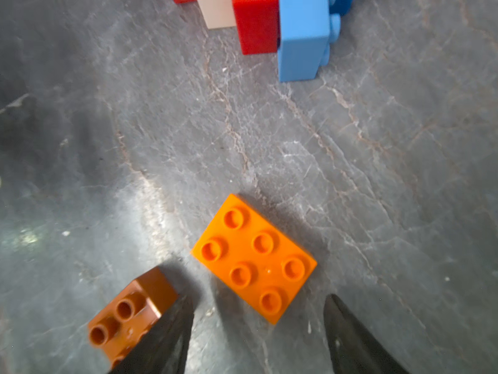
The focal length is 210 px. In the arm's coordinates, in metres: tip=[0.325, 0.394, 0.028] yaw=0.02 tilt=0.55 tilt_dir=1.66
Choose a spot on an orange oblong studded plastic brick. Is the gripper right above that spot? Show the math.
Orange oblong studded plastic brick: pixel (259, 262)
Where the gripper would land: (258, 306)
Gap right in the picture ≈ 0.001 m
Gap up in the picture ≈ 0.019 m
Picture right, in the arm's axes = (cos(yaw), sin(yaw)) = (cos(0.02), sin(0.02)) = (1.000, 0.020)
Picture up, in the arm's axes = (-sin(yaw), cos(yaw)) = (-0.020, 1.000)
Move = gap right · picture right + gap up · picture up = 0.001 · (1.000, 0.020) + 0.019 · (-0.020, 1.000) = (0.001, 0.019) m
Goal = tip + move = (0.325, 0.394) + (0.001, 0.019) = (0.326, 0.413) m
Length of the move = √(0.001² + 0.019²) = 0.019 m
Lined up (within 0.02 m)? 0.019 < 0.02, so yes
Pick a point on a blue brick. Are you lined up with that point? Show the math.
Blue brick: pixel (309, 29)
Where the gripper would land: (258, 306)
Gap right in the picture ≈ 0.020 m
Gap up in the picture ≈ 0.107 m
Picture right, in the arm's axes = (cos(yaw), sin(yaw)) = (cos(0.02), sin(0.02)) = (1.000, 0.020)
Picture up, in the arm's axes = (-sin(yaw), cos(yaw)) = (-0.020, 1.000)
Move = gap right · picture right + gap up · picture up = 0.020 · (1.000, 0.020) + 0.107 · (-0.020, 1.000) = (0.018, 0.107) m
Goal = tip + move = (0.325, 0.394) + (0.018, 0.107) = (0.343, 0.501) m
Length of the move = √(0.018² + 0.107²) = 0.109 m
Lined up (within 0.02 m)? 0.109 ≥ 0.02, so no
